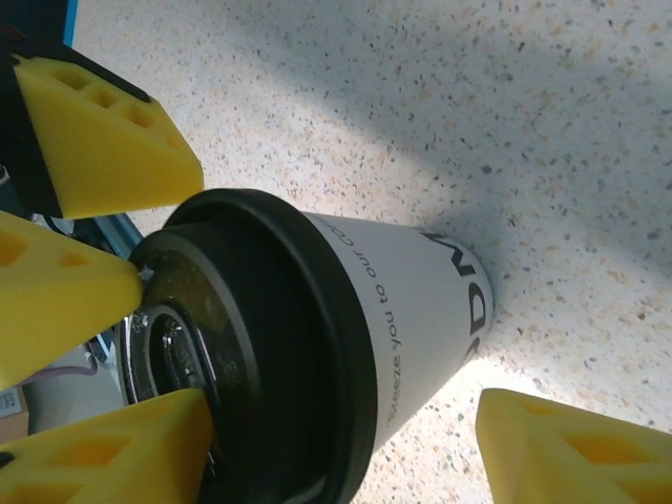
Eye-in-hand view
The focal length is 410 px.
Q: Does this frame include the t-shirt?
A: no
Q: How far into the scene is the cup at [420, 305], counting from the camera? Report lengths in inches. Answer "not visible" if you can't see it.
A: 4.4 inches
